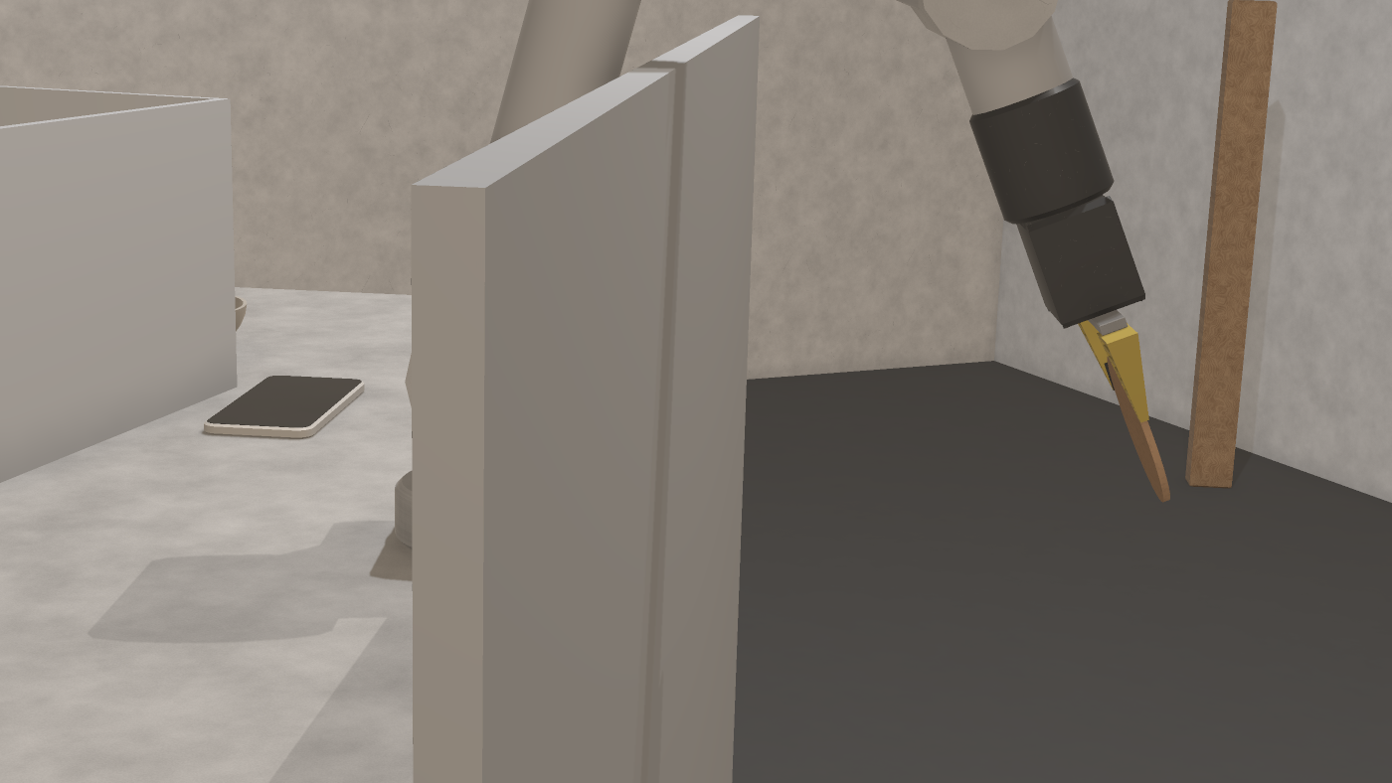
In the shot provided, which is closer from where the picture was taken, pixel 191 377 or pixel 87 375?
pixel 87 375

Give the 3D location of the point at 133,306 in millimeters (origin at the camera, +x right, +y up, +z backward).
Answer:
(-389, 59, -1351)

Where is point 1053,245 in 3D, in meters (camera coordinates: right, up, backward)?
(0.196, 0.080, -1.072)

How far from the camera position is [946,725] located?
2949 millimetres

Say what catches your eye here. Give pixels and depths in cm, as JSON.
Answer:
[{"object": "phone", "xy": [284, 407], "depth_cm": 140.4}]

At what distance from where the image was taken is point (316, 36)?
4.561 meters

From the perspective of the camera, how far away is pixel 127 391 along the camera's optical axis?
135.3 centimetres

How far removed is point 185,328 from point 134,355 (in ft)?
0.221

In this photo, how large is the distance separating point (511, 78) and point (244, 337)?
687mm

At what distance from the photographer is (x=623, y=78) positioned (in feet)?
3.079

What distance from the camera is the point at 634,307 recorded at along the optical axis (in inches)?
34.94

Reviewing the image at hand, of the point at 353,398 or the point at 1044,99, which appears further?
the point at 353,398

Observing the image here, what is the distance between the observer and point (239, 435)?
1353 millimetres

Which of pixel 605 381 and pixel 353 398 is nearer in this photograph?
pixel 605 381

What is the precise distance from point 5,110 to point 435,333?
3.586 feet

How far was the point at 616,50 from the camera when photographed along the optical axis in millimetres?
1064

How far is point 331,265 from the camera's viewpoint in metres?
4.695

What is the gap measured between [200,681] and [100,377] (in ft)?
1.530
